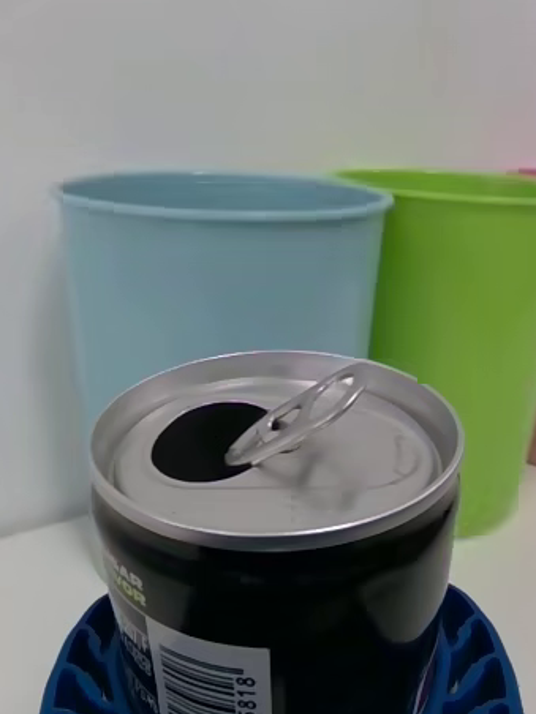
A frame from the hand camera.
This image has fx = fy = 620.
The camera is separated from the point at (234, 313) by 10.3 inches.
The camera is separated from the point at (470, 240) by 13.1 inches.
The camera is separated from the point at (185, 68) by 14.4 inches.
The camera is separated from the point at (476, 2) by 17.6 inches.
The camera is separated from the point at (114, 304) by 10.6 inches.
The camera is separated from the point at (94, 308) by 11.0 inches.
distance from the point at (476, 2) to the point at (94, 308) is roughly 14.4 inches
